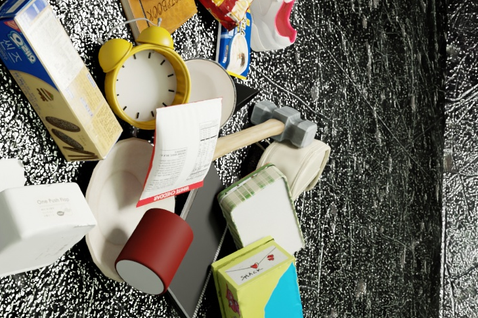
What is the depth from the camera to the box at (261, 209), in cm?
102.6
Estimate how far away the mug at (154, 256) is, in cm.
78.1
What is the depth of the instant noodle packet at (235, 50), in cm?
107.5
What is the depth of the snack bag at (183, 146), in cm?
82.1
